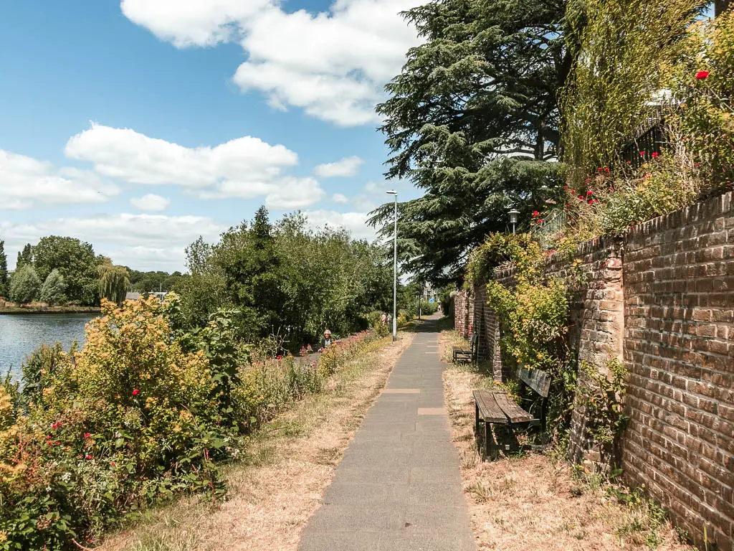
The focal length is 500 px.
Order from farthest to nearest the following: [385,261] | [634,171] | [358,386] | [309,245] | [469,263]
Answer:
[385,261] → [309,245] → [469,263] → [358,386] → [634,171]

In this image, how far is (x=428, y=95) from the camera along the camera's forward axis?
25.2 meters

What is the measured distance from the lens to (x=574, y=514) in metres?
3.96

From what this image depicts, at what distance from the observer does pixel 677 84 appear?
15.7 ft

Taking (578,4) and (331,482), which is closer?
(331,482)

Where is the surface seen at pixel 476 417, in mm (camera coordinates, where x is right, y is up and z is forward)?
(1461, -1901, 6652)

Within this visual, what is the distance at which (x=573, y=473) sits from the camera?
184 inches

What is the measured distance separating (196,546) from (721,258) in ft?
13.3

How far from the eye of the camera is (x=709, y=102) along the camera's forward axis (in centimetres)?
368

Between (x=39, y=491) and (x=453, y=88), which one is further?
(x=453, y=88)

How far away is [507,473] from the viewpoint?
16.8 feet

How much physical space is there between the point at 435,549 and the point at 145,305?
3.53m

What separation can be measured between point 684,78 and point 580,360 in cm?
275

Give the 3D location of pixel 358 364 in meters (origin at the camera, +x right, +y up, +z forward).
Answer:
(-0.26, -2.56, 14.39)

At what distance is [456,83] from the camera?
24188 mm

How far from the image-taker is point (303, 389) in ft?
31.2

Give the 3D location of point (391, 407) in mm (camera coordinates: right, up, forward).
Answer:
(446, -2387, 8984)

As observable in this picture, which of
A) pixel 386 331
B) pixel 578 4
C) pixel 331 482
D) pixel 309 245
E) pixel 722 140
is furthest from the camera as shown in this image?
pixel 386 331

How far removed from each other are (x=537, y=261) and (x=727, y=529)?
5.23m

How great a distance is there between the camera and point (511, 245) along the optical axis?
36.3 ft

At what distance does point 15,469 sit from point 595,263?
517 cm

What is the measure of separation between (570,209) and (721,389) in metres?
5.89

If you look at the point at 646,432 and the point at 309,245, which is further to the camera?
the point at 309,245
